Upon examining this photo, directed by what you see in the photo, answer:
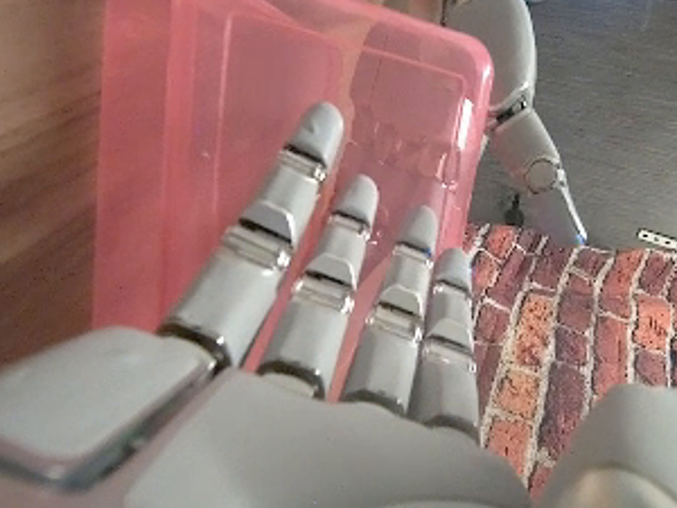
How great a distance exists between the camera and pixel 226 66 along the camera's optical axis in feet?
0.541

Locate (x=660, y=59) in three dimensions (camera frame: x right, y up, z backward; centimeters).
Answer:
(115.4, 64.8, -164.7)

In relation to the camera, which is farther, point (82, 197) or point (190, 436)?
point (82, 197)

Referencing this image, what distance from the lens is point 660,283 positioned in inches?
36.47

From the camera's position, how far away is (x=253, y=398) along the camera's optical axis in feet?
0.239

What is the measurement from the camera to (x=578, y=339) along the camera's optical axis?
0.819 m

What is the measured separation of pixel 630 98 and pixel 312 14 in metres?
1.988

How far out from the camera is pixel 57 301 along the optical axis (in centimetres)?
21.3

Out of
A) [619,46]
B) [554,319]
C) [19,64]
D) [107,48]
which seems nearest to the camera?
[19,64]

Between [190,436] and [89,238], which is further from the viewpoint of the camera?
[89,238]

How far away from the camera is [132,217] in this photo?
0.202 meters

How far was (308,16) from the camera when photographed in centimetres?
15.3

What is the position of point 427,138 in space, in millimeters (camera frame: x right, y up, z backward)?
(27, 31, -146)

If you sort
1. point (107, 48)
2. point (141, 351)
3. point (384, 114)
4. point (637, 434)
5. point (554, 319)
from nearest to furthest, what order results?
point (637, 434) → point (141, 351) → point (384, 114) → point (107, 48) → point (554, 319)

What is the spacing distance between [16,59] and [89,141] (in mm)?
35

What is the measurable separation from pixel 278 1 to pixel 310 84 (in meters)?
0.024

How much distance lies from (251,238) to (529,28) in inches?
6.97

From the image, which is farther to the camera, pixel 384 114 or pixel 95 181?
pixel 95 181

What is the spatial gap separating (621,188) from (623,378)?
4.502ft

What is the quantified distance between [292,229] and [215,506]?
0.066 m

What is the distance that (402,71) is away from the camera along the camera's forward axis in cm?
14.4

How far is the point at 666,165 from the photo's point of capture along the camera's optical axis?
1.754 metres

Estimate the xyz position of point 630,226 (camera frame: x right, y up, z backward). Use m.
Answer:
(1.215, 0.107, -1.899)
